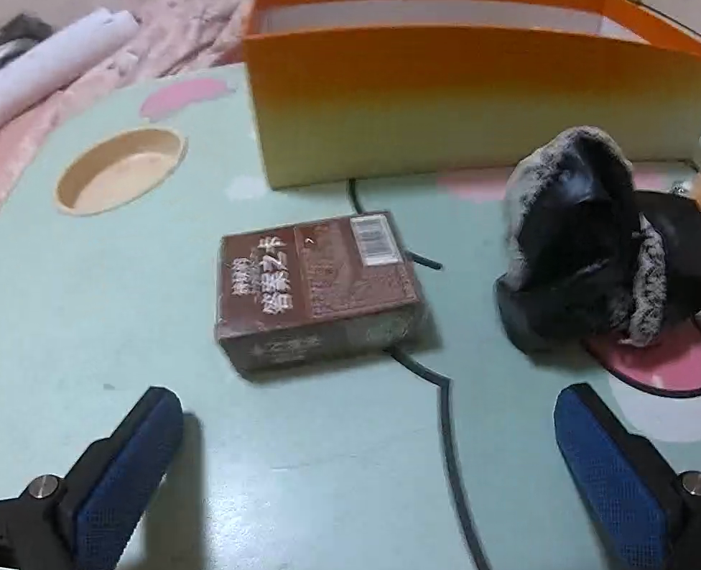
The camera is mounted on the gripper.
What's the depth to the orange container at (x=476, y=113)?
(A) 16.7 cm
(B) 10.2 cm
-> (A)
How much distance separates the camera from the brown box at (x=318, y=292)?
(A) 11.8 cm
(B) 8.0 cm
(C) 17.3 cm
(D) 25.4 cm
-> (A)
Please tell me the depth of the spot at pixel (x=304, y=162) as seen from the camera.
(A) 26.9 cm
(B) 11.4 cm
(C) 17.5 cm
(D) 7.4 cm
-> (C)
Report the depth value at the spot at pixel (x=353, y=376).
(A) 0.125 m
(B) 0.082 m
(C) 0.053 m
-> (A)
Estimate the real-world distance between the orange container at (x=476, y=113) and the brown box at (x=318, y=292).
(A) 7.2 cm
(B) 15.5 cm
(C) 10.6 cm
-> (C)
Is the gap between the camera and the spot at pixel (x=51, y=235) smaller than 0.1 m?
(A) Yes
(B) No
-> (B)
